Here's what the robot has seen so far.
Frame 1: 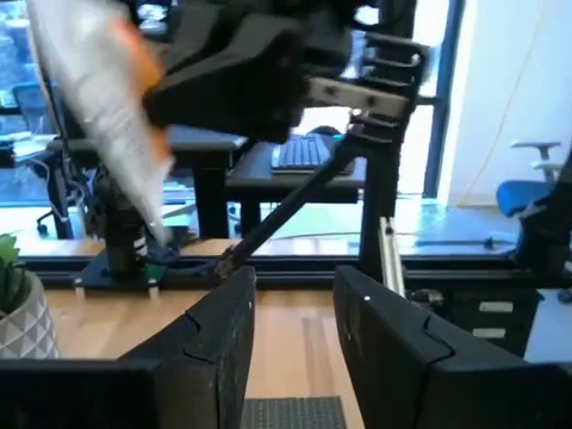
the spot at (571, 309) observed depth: 206 cm
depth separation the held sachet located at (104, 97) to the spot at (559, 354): 156 cm
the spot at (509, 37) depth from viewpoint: 274 cm
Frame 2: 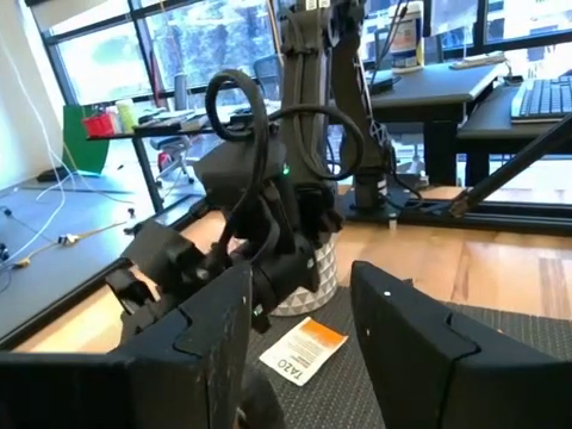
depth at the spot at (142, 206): 356 cm
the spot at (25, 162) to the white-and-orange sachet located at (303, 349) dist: 508 cm
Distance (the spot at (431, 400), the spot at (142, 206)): 376 cm
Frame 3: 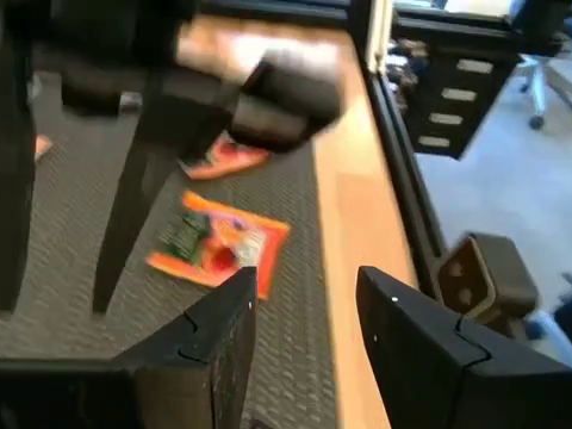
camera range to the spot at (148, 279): 24 cm
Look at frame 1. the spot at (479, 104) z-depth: 288 cm
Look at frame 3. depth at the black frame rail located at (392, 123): 41 cm
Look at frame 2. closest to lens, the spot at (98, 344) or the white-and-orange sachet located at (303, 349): the white-and-orange sachet located at (303, 349)
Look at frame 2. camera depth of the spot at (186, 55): 352 cm
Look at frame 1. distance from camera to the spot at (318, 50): 22 cm
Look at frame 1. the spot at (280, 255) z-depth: 65 cm
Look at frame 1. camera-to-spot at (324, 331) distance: 49 cm
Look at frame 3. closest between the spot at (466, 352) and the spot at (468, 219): the spot at (466, 352)
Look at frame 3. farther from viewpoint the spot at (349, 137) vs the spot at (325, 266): the spot at (349, 137)
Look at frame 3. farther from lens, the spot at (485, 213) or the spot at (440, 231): the spot at (485, 213)
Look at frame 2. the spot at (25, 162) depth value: 438 cm
